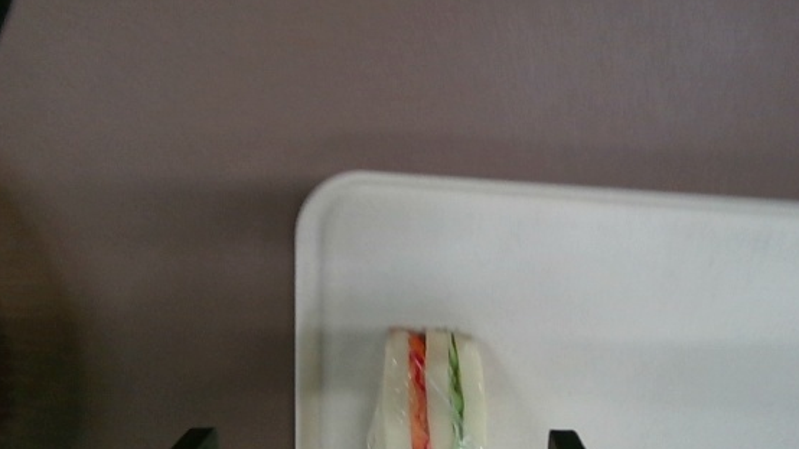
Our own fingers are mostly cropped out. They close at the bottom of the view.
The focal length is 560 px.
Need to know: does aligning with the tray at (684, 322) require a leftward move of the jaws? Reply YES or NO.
NO
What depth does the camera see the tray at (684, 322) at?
11.2 inches
